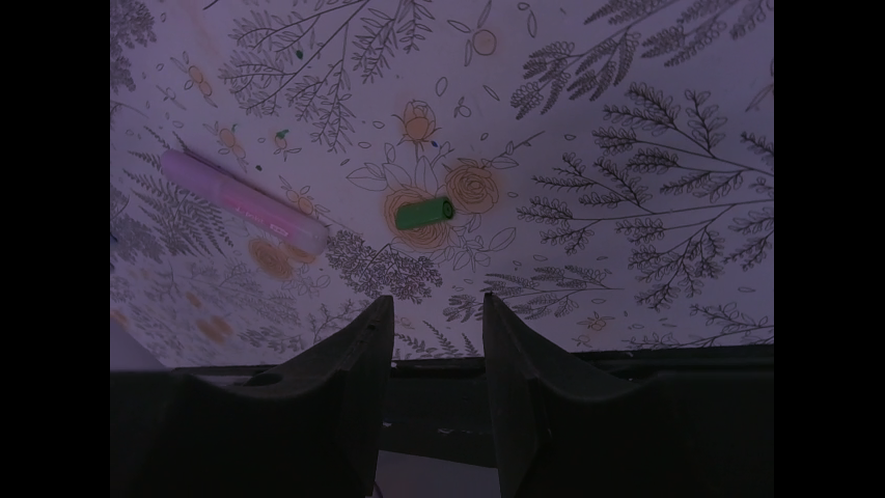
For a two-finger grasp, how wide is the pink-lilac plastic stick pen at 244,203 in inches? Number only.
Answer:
0.8
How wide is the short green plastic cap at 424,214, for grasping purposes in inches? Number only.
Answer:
0.5
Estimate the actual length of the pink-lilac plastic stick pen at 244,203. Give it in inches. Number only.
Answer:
4.6
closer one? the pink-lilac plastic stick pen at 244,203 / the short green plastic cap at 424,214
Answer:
short green plastic cap
